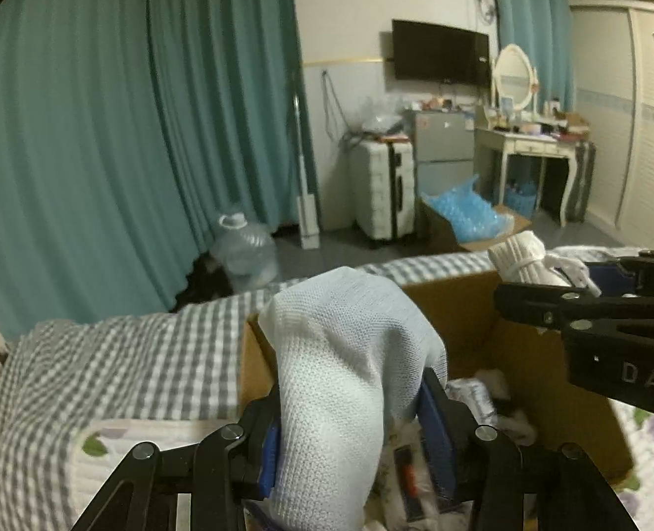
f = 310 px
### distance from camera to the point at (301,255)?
It's 190.1cm away.

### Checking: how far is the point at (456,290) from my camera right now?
About 21.3cm from the camera.

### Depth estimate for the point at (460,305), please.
Close to 22.2cm.

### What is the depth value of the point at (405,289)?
Maybe 20.4cm.

